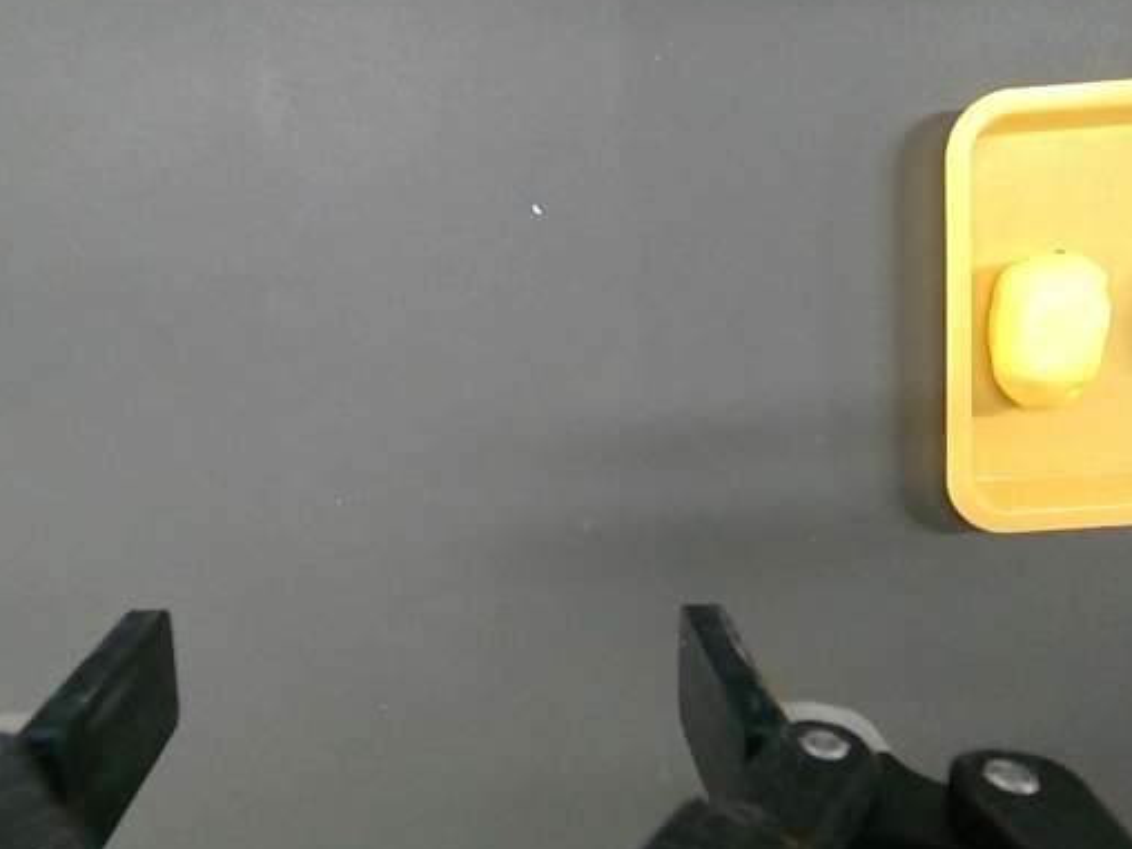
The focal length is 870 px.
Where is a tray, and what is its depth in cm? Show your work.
Location: (1079, 166)
Endpoints: (1067, 85), (1067, 527)
Size in pixels = 527 − 85 = 442 px
Actual size ≈ 26.5 cm
Distance = focal length × actual size / size in pixels = 870 × 26.5 / 442 = 52.2 cm
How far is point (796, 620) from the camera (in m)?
0.565
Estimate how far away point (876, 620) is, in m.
0.563
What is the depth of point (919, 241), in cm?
52.9
